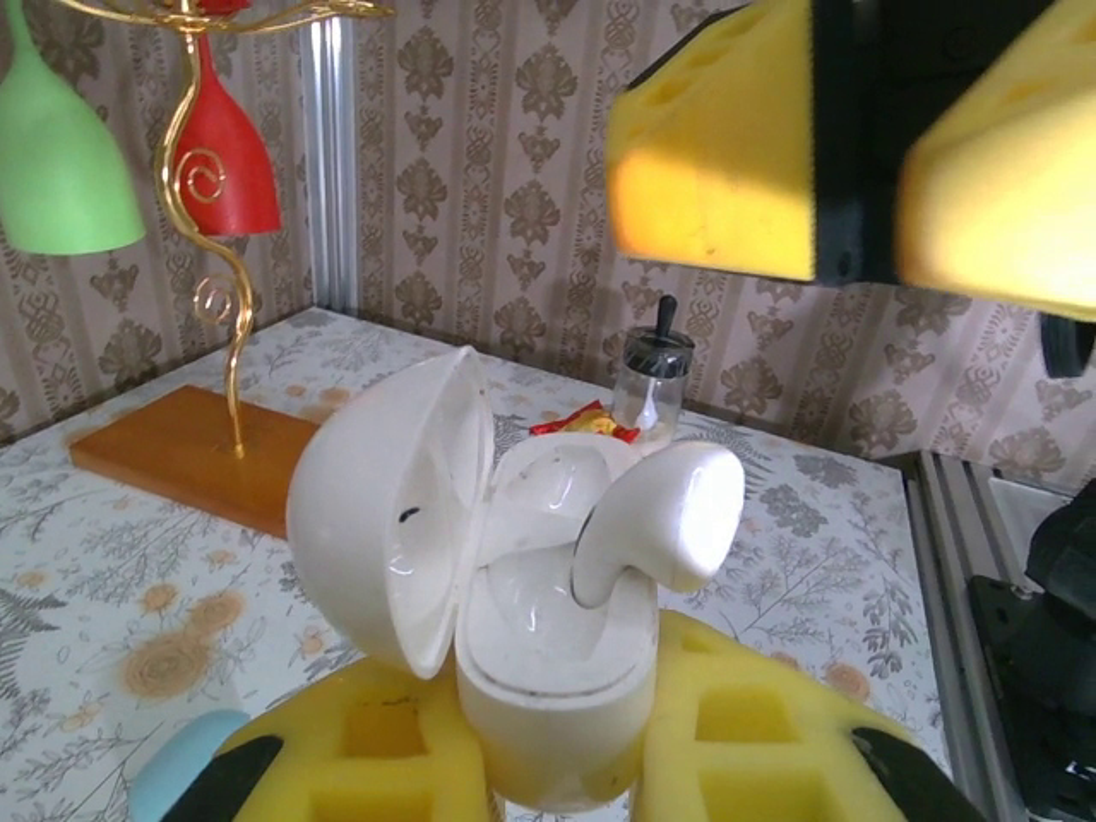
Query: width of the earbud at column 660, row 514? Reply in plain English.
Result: The breadth of the earbud at column 660, row 514 is about 1.7 centimeters.
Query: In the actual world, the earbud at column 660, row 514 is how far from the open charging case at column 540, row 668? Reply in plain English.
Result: The Euclidean distance from the earbud at column 660, row 514 to the open charging case at column 540, row 668 measures 1.8 centimeters.
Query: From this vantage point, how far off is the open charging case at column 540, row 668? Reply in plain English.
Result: The open charging case at column 540, row 668 sits 6.0 centimeters from the camera.
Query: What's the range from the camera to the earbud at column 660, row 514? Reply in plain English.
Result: The picture puts the earbud at column 660, row 514 at a depth of 6.3 centimeters.
